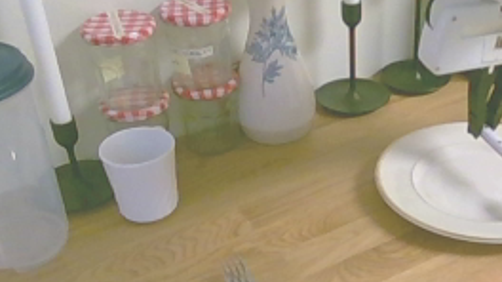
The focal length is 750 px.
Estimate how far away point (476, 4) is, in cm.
76.4
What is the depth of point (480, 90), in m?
0.850
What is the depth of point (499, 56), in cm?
81.6
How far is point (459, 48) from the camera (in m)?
0.787
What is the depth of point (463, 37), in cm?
78.1
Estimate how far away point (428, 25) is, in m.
0.778
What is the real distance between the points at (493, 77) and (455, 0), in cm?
11.5
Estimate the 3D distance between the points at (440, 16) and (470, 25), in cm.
3.9
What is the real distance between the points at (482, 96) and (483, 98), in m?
0.004
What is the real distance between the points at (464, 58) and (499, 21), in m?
0.051
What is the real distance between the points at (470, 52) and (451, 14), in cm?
5.6
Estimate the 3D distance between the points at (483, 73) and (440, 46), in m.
0.082
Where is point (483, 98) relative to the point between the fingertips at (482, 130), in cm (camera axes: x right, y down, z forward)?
-0.7, -3.1, -4.6
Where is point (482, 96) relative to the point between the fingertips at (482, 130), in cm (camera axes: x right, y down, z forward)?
-0.9, -3.3, -4.9
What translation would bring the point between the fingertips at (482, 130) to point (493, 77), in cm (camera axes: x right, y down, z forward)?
0.1, -5.3, -5.9
